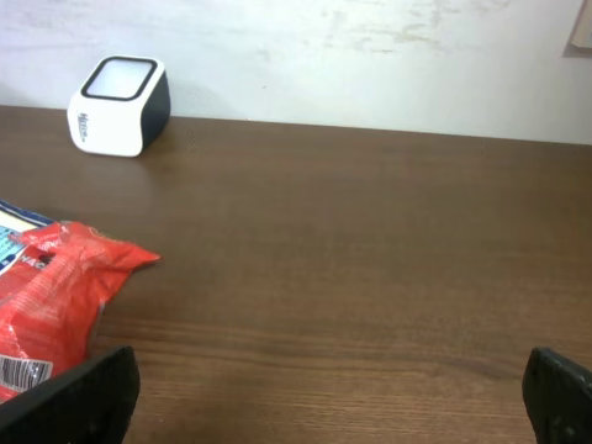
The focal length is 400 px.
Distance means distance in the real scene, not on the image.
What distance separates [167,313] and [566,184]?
49.9 cm

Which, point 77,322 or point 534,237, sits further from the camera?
point 534,237

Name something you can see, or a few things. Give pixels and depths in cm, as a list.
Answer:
- red packet (12, 323): 24.0 cm

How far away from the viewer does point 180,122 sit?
60.2cm

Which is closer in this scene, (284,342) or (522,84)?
(284,342)

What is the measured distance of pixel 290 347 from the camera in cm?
28.9

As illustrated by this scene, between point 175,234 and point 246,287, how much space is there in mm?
101

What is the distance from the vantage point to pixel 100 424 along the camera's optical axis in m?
0.085

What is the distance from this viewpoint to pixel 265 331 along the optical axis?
0.984 ft

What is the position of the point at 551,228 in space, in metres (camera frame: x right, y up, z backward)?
(0.279, -0.007, -0.412)

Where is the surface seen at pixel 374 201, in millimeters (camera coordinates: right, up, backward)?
(89, 23, -447)

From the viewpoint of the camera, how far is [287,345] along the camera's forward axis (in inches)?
11.41

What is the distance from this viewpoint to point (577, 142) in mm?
589

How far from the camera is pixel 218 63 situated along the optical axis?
57.5cm

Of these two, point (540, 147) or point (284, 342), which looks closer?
point (284, 342)

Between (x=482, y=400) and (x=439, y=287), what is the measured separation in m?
0.103

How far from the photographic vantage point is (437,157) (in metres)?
0.542

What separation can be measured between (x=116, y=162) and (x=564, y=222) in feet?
1.732
